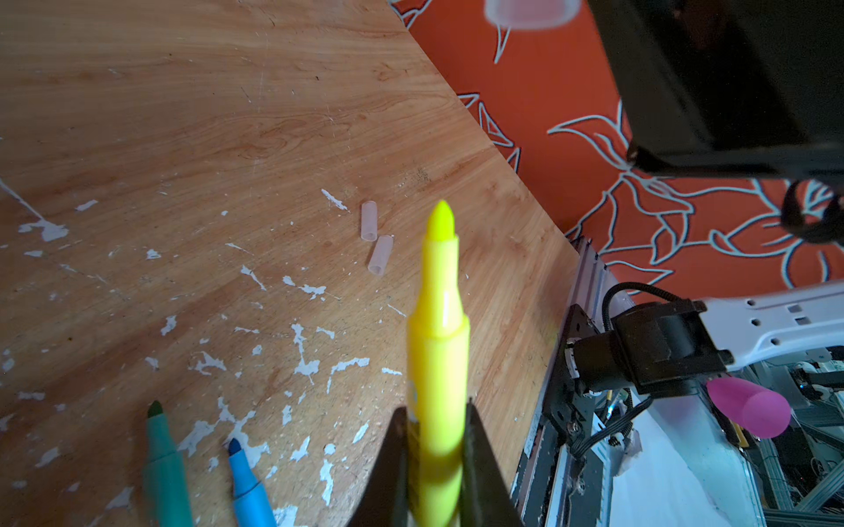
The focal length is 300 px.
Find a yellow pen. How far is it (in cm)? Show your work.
Pixel: (432, 476)
Endpoints: (408, 363), (468, 364)
Size in the image = sqrt((468 - 408)**2 + (364 - 363)**2) = 60 px
Real size ~ 1.3 cm
Depth = focal length * real size / size in the image = 300 * 1.3 / 60 = 6.5 cm
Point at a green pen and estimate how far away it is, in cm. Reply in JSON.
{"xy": [165, 481], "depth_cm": 14.2}
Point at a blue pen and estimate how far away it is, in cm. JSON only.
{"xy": [253, 509], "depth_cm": 15.6}
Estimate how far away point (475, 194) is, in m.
0.443
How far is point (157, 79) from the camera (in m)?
0.234
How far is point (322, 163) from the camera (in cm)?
29.6
